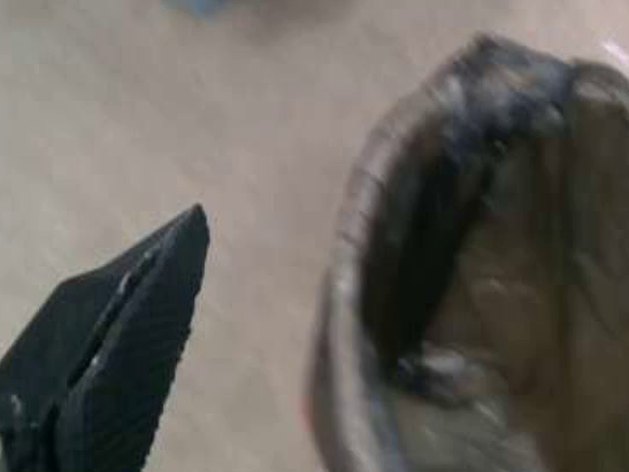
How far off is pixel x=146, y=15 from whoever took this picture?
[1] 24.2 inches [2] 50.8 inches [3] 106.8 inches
[1] 24.2 inches
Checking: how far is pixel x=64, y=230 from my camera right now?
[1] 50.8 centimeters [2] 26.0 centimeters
[1] 50.8 centimeters
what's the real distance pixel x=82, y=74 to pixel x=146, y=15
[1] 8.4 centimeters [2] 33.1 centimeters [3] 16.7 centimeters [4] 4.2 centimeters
[1] 8.4 centimeters
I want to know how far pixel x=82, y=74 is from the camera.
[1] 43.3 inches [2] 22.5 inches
[2] 22.5 inches
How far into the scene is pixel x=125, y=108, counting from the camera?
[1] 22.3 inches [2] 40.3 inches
[1] 22.3 inches
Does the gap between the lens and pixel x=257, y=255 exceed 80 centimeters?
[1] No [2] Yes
[1] No
